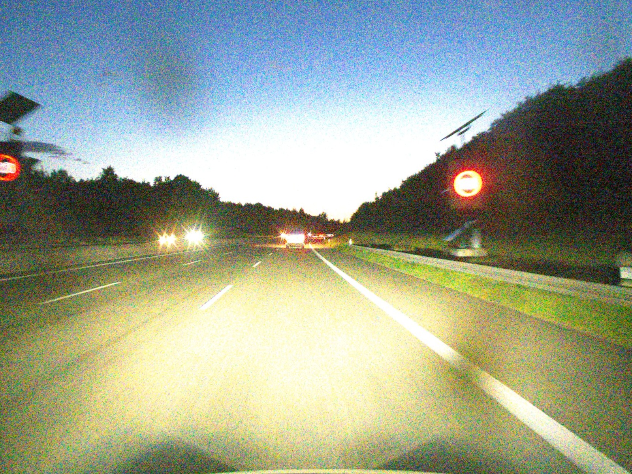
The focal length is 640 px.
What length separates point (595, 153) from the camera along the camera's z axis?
31.2m

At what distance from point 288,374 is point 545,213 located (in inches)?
948

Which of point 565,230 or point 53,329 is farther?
point 565,230

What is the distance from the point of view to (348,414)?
18.3 ft

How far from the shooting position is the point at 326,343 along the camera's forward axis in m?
9.10

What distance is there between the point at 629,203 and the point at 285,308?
14.6m

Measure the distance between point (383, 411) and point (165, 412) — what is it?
1910mm

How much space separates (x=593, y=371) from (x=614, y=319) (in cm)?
332

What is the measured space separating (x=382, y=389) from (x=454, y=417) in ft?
3.44

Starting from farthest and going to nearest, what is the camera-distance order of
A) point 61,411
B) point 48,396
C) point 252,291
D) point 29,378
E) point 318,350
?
point 252,291 > point 318,350 > point 29,378 > point 48,396 > point 61,411

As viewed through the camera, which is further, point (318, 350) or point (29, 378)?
point (318, 350)

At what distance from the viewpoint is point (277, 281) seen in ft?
68.4

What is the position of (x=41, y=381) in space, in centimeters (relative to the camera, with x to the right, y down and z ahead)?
(-284, 143, 656)

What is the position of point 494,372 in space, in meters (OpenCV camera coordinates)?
(2.05, 1.49, 7.40)

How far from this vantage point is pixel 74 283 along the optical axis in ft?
63.2

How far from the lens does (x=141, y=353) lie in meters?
8.14

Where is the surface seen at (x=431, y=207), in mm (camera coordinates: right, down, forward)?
(10946, -2613, 60529)

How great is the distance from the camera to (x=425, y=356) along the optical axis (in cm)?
825

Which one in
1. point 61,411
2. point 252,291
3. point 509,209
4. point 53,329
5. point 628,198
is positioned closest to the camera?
point 61,411

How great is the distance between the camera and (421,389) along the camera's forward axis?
646 cm

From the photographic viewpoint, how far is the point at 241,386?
6.41 m

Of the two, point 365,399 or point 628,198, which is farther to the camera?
point 628,198

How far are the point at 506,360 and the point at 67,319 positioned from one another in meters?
7.44
